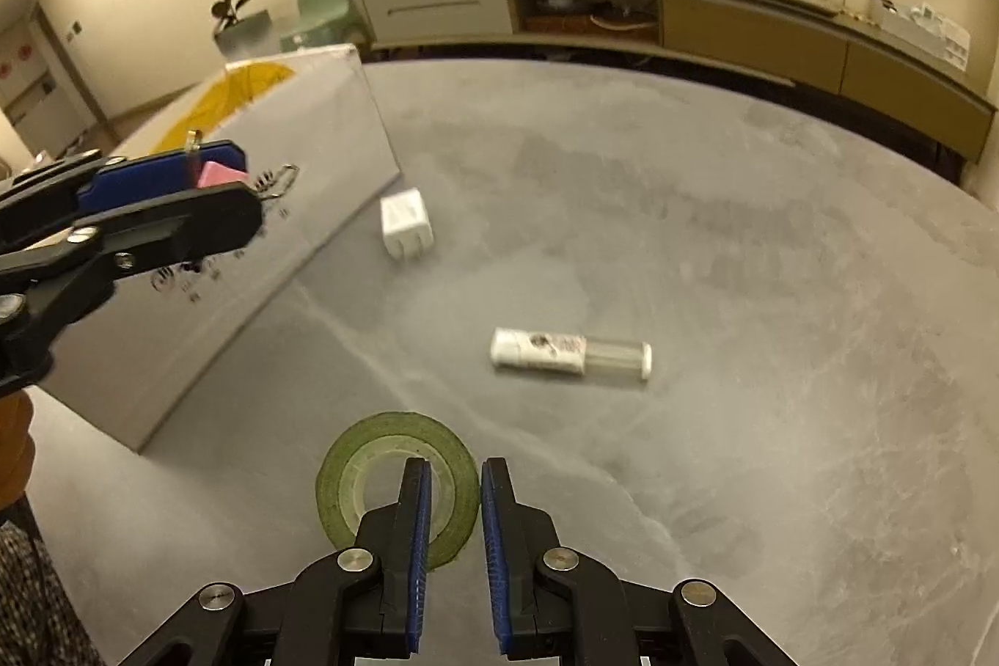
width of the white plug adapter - 3.1 centimetres
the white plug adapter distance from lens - 27.7 centimetres
